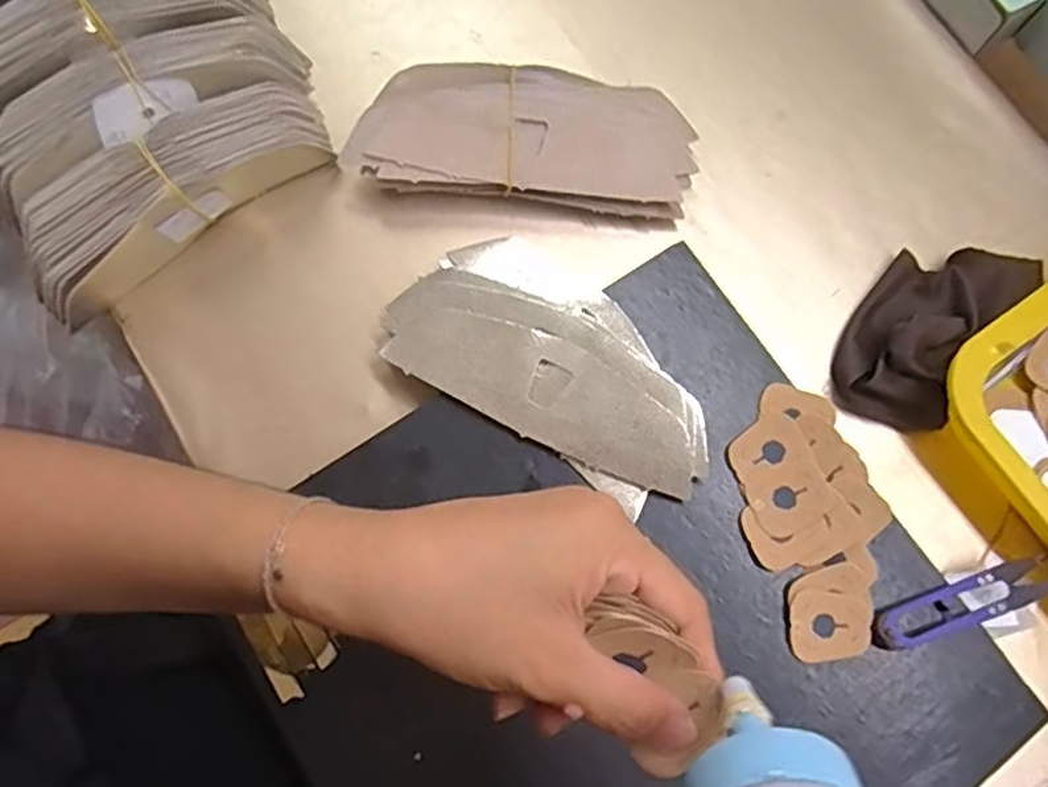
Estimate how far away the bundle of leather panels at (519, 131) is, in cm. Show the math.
Edge pixels: (352, 129), (698, 170)
Physical size ≈ 20.1 cm
Size in the image = √((698 - 352)² + (170 - 129)²) = 348 px
Focal length ≈ 750 px
Distance from the camera = focal length · physical size / size in the image = 750 · 20.1 / 348 = 43.3 cm
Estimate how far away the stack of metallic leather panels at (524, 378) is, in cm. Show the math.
Edge pixels: (411, 285), (706, 476)
Physical size ≈ 18.0 cm
Size in the image = √((706 - 411)² + (476 - 285)²) = 351 px
Distance from the camera = focal length · physical size / size in the image = 750 · 18.0 / 351 = 38.5 cm
